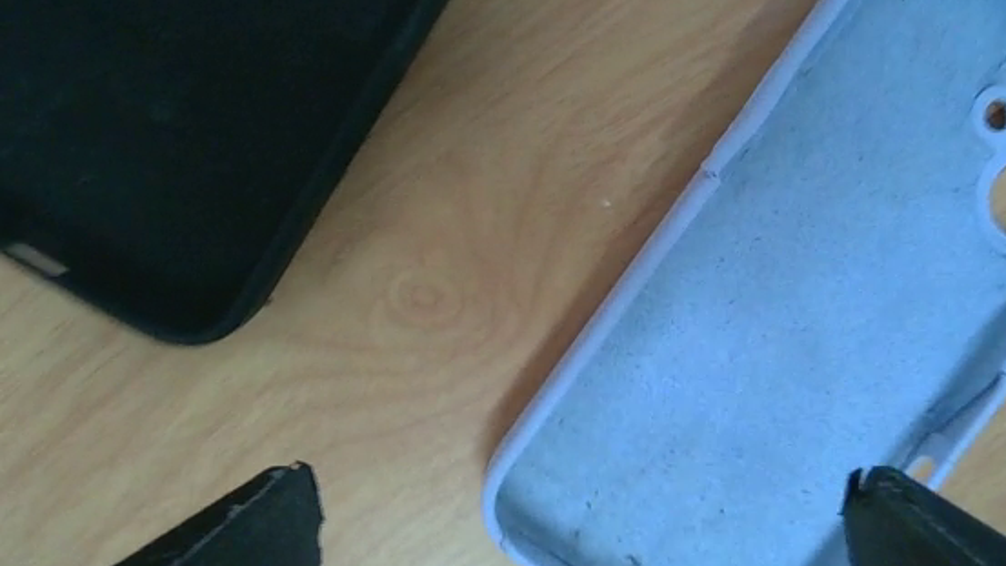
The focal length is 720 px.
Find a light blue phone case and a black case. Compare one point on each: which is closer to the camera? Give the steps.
Light blue phone case: at (839, 295), depth ≈ 14.7 cm
Black case: at (202, 39), depth ≈ 12.7 cm
Depths: 12.7 < 14.7
Closer to the camera: black case
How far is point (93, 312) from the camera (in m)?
0.137
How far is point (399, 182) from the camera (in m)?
0.138
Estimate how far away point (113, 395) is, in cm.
13.9
